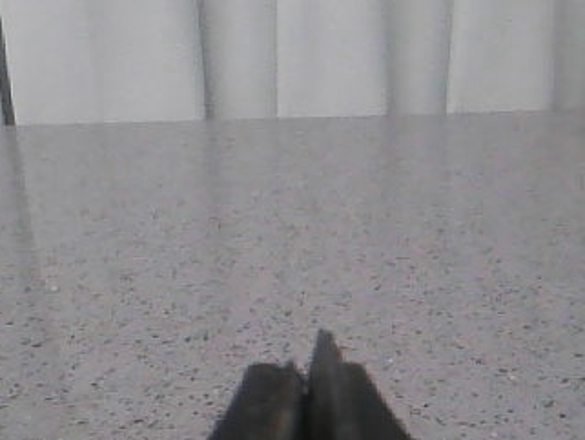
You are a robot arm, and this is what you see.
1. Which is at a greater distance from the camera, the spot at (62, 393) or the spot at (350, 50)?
the spot at (350, 50)
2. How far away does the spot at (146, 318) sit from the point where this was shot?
378 mm
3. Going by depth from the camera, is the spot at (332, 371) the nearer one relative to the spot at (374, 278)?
yes
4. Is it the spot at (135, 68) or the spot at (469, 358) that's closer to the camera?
the spot at (469, 358)
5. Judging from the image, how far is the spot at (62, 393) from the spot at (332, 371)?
232 mm
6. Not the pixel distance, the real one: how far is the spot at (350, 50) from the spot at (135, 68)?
167 mm
